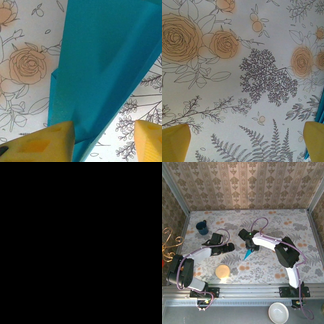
**Question:** sideways and vertical correction to aim the gripper at the paper plane seen at <109, 53>?
**Answer:** 0.004 m right; 0.037 m up

**Question:** Tool tip moves 0.015 m along its heading. Still short of the paper plane seen at <109, 53> afterwards? Write 1 for yes and 0 for no.
**Answer:** 1

